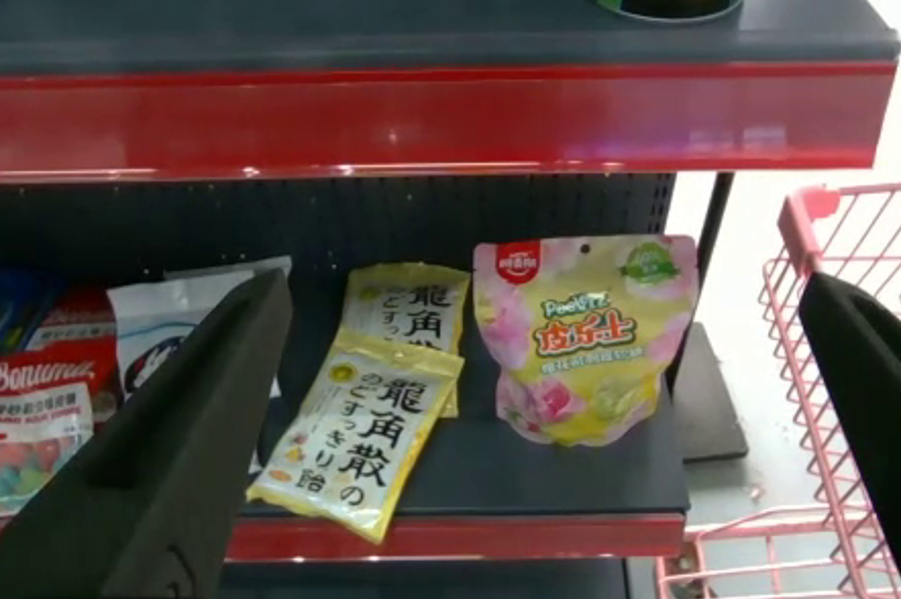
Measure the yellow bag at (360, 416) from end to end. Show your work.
Real size ≈ 18.1 cm
Edge pixels: (315, 515), (395, 343)
Size in pixels = sqrt((395 - 315)^2 + (515 - 343)^2) = 190 px
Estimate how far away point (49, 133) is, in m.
0.26
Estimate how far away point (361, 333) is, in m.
0.68
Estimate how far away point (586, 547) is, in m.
0.57
